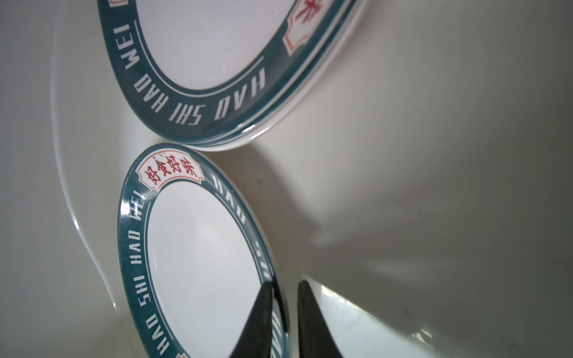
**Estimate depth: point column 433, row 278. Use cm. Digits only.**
7.4

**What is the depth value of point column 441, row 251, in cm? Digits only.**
7.1

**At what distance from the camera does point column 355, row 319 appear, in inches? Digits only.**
3.6

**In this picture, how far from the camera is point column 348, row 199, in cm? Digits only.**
8.6

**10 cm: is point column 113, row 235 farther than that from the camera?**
yes

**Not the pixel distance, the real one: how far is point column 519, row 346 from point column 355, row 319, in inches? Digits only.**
2.0

